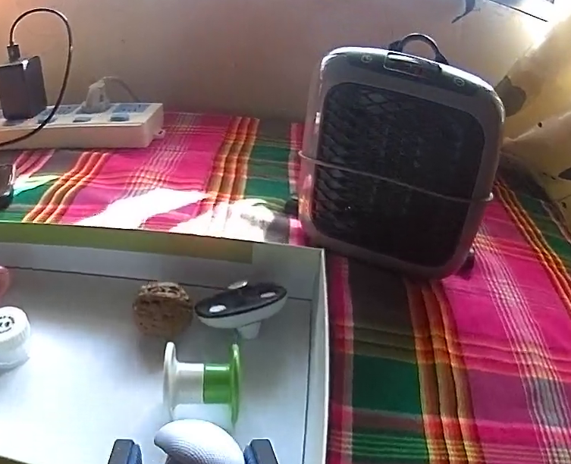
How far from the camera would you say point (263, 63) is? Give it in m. 0.535 metres, roughly.
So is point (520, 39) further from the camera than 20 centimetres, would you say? Yes
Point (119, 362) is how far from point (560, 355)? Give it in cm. Around 26.9 centimetres.
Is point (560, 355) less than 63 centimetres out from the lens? Yes
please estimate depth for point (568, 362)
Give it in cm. About 25.6 centimetres.
